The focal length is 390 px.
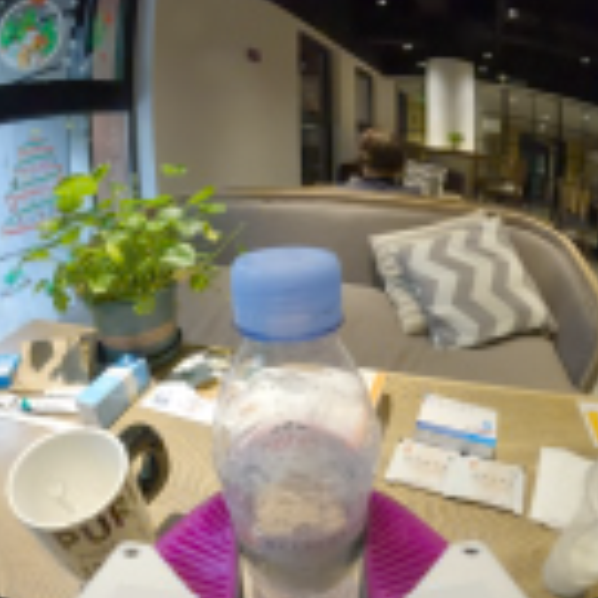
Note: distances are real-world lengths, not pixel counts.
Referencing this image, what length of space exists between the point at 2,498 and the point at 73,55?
1749 millimetres

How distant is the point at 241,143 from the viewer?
252.1 cm

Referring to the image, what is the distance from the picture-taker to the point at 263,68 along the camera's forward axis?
2.62 metres

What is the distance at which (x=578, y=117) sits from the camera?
13.997 ft

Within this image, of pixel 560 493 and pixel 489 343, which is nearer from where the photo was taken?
pixel 560 493

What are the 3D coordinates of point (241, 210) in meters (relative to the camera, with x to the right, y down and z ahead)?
(-0.237, -0.369, 1.563)

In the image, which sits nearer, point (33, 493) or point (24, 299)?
point (33, 493)

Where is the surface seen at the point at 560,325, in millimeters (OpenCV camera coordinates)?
(805, 61, 994)

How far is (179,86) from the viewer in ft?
5.92

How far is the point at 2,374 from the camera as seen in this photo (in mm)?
472

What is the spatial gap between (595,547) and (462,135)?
5.13 meters

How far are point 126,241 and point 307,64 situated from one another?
4016mm

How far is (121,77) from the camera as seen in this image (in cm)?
151.6

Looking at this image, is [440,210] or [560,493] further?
[440,210]

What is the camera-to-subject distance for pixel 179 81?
5.885 feet

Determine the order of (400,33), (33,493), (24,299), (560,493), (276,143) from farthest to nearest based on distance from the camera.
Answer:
(400,33) → (276,143) → (24,299) → (560,493) → (33,493)

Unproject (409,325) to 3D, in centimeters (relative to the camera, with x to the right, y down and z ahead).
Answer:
(32.7, 7.4, 111.1)

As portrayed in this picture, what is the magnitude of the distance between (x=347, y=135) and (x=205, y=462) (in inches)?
191.04

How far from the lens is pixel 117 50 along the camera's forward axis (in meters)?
1.45

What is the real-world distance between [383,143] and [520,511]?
153.3 centimetres

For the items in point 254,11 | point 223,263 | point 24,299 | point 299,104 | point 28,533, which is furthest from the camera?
point 299,104

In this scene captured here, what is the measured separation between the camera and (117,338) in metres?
0.51

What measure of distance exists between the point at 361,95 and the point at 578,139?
347.2cm
